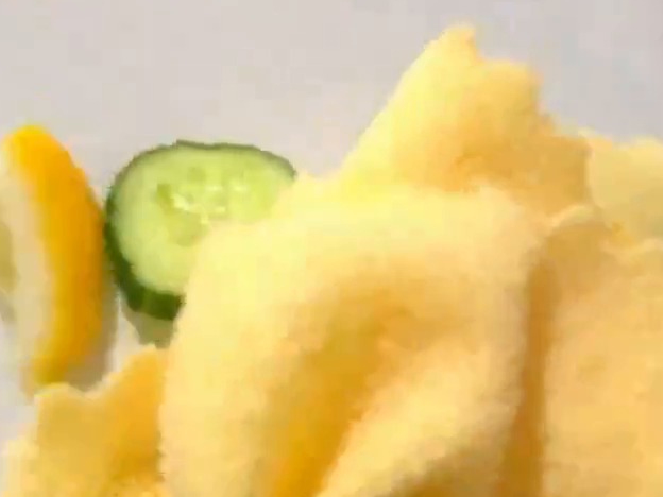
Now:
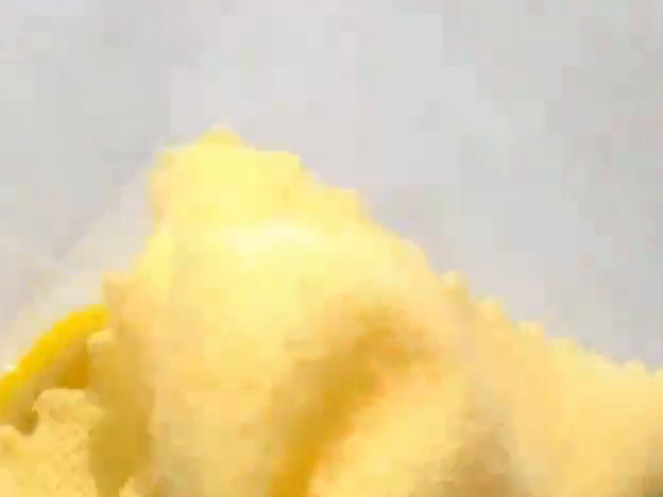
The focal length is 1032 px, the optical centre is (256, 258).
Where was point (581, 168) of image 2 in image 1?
out of view
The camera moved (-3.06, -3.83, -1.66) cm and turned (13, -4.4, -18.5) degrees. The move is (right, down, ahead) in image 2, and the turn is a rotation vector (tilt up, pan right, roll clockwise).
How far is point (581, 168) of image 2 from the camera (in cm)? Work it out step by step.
In image 1: out of view, so can't triangulate
Estimated depth ≈ 26.7 cm
